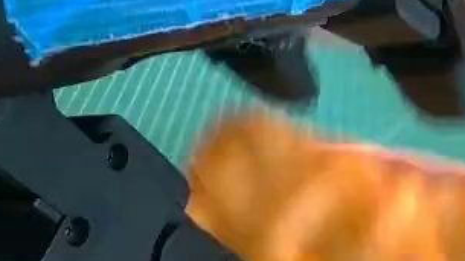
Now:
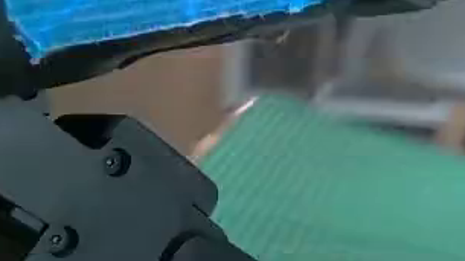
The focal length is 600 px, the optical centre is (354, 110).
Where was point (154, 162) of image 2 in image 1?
on the gripper
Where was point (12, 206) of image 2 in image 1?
on the gripper
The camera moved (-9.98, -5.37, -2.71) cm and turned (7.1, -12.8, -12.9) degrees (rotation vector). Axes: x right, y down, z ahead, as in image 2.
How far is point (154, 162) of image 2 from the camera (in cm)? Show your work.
Match in image 1: it moves with the camera, so can't triangulate
Depth by eye ≈ 8.8 cm
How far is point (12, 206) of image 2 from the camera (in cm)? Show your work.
Match in image 1: it moves with the camera, so can't triangulate
Depth by eye ≈ 7.2 cm
